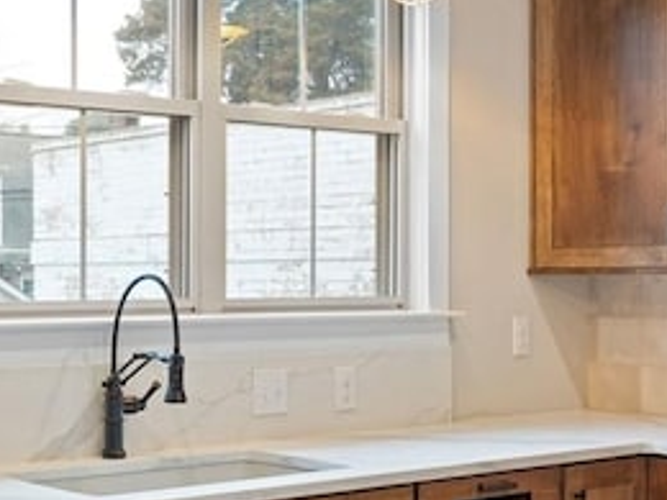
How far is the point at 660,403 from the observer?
13.6ft

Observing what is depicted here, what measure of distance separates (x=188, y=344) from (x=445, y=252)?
0.92 metres

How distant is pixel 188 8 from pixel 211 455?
1087mm

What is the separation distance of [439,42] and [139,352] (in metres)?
1.30

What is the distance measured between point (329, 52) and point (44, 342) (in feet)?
3.97

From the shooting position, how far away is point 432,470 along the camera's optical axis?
2.97 meters

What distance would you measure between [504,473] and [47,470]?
1.04 m

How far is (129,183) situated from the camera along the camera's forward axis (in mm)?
3218

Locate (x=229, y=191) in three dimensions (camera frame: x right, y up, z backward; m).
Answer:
(-0.26, 0.15, -3.41)

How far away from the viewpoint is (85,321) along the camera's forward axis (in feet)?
9.85

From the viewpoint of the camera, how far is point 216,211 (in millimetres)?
3321

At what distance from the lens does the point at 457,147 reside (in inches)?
153

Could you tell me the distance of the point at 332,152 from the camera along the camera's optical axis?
3679 mm

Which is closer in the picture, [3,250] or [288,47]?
[3,250]

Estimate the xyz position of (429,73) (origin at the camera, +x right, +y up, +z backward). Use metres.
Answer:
(0.26, 0.49, -3.80)

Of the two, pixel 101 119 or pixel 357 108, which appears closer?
pixel 101 119

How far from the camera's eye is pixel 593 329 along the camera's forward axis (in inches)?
169

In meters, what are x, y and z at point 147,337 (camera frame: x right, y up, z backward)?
(-0.43, -0.20, -3.14)

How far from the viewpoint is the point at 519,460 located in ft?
10.4

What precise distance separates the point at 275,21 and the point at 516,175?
933 mm

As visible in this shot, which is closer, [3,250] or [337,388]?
[3,250]
